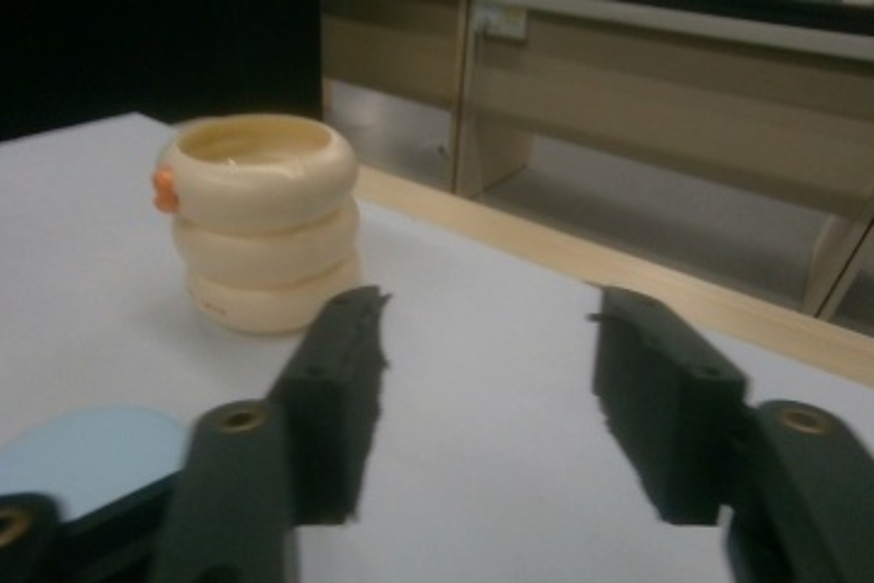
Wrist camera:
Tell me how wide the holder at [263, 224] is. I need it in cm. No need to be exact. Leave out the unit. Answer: 10
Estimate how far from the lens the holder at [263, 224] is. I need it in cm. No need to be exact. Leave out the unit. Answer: 26
